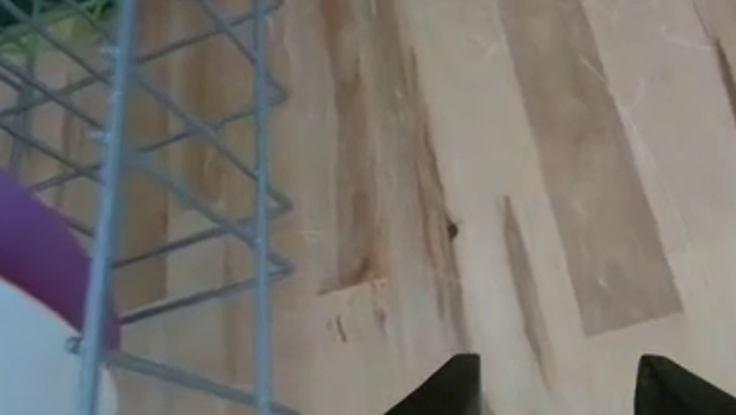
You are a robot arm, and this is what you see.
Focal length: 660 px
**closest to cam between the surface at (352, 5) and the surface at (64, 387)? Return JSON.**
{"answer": "surface at (64, 387)"}

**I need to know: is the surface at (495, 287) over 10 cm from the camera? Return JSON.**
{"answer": true}

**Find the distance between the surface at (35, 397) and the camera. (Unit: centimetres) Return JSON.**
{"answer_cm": 25.7}

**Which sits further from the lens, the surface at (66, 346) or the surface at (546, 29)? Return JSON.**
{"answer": "surface at (546, 29)"}

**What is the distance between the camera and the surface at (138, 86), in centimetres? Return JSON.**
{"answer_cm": 47.9}

